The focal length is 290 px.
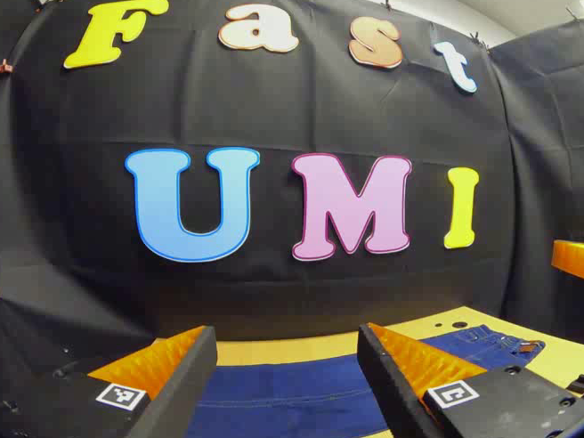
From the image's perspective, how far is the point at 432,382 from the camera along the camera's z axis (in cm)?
7.9

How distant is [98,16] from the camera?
0.539 meters

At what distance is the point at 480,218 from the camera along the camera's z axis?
0.926 metres

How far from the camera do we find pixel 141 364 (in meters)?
0.097

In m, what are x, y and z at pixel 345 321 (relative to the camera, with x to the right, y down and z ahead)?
(0.177, 0.386, 0.871)

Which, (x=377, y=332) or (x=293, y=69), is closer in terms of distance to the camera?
(x=377, y=332)

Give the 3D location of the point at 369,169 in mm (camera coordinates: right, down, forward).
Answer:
(236, -166, 822)

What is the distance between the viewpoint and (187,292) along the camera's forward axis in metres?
0.763

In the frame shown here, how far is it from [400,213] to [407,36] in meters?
0.788

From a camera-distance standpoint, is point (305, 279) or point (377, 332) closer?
point (377, 332)

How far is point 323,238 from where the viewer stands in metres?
0.808

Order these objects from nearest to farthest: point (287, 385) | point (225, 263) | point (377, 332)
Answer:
point (377, 332)
point (287, 385)
point (225, 263)

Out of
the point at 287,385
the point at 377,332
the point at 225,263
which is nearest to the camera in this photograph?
the point at 377,332

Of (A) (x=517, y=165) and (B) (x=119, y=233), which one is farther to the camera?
(A) (x=517, y=165)

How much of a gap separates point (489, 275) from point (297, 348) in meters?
0.827

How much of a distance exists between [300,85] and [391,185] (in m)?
0.440

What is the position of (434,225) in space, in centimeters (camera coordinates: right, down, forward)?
(48.5, 3.3, 88.3)

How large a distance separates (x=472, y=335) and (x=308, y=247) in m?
0.613

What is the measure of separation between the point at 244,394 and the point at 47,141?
3.035ft

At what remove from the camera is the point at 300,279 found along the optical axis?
826 mm

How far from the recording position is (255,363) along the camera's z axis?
27.22 inches

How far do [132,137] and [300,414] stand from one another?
845 millimetres

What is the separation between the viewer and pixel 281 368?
2.135ft
